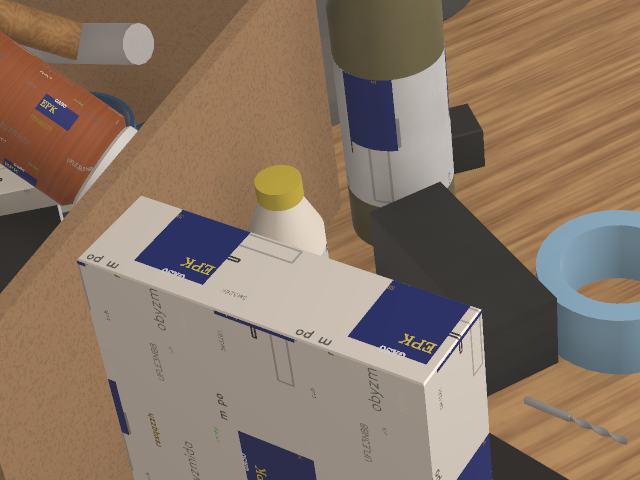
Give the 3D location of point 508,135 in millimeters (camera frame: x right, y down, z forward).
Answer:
(143, -79, 1334)

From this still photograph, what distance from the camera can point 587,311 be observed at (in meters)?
1.114

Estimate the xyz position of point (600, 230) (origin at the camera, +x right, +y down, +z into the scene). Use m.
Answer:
(0.187, -0.006, 1.175)

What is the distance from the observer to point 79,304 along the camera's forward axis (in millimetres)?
980

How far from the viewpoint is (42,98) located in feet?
3.447

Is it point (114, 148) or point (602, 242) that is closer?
point (114, 148)

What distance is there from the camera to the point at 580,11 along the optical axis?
1.447 metres

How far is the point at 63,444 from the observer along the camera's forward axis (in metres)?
0.997

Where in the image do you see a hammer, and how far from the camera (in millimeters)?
[75, 37], 1147 millimeters

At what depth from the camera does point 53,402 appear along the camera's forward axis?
977 millimetres

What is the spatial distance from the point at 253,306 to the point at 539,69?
63.4 centimetres

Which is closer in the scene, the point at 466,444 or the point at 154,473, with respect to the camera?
the point at 466,444

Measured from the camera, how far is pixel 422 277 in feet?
3.776

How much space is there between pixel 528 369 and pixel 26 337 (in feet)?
1.167

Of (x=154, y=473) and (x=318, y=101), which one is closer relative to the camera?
(x=154, y=473)

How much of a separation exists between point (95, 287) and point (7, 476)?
14.8 centimetres

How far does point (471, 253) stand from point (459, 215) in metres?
0.039

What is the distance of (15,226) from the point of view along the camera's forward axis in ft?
3.660
